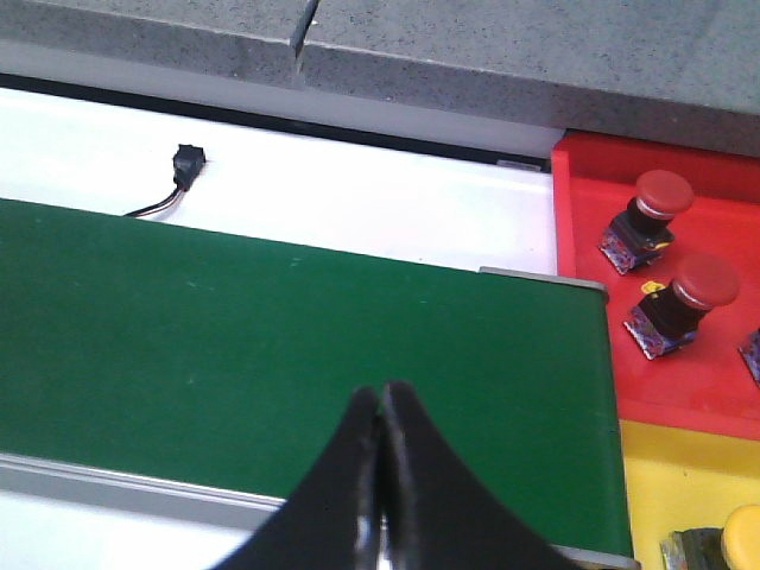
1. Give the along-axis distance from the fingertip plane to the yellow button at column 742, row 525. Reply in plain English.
Around 113 mm to go.
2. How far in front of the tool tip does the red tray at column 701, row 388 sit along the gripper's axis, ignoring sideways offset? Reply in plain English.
The red tray at column 701, row 388: 242 mm.
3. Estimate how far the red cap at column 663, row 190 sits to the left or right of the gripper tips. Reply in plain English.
Estimate: 186 mm right.
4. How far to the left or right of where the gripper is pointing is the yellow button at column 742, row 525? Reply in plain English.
163 mm right.
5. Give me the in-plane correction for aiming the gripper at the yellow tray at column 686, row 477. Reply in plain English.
I'd say 183 mm right and 170 mm down.
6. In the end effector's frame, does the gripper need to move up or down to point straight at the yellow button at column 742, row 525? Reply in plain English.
The gripper should go down.
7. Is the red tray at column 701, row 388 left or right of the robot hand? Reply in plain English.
I'd say right.
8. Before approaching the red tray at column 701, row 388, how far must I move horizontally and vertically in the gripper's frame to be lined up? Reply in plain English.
Shift 210 mm right and 139 mm down.
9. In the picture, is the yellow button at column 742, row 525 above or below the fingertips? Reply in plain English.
In the picture, the yellow button at column 742, row 525 is below the fingertips.
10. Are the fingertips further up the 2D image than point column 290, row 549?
Yes.
